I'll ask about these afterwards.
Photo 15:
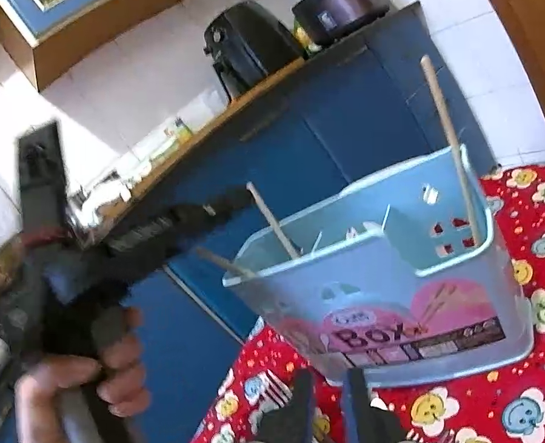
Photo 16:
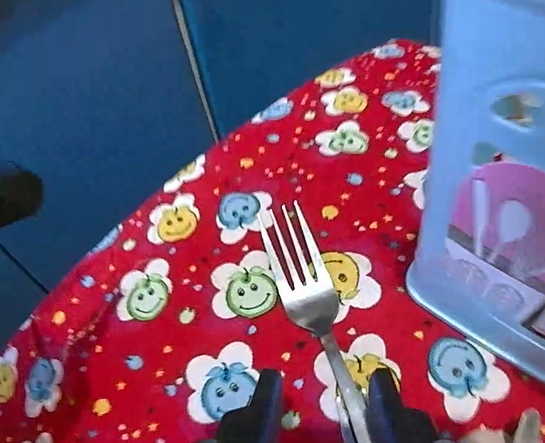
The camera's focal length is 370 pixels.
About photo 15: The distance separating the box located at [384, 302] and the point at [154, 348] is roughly 582 mm.
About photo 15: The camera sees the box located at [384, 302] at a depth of 212 mm.
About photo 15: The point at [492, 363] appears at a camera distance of 214 mm.
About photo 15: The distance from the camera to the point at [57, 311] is 171 mm.
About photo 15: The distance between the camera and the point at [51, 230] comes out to 176 mm.
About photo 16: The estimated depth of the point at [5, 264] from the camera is 485 mm.
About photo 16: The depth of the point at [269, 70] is 557 mm.
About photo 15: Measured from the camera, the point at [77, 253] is 167 mm away.
